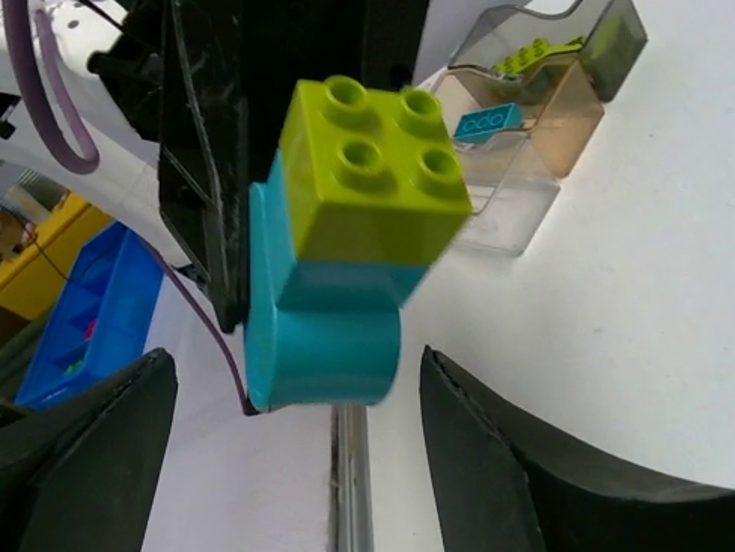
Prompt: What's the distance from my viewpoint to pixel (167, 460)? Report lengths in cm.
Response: 68

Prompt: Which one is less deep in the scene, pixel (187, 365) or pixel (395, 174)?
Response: pixel (395, 174)

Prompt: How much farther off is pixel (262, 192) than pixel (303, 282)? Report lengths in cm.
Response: 3

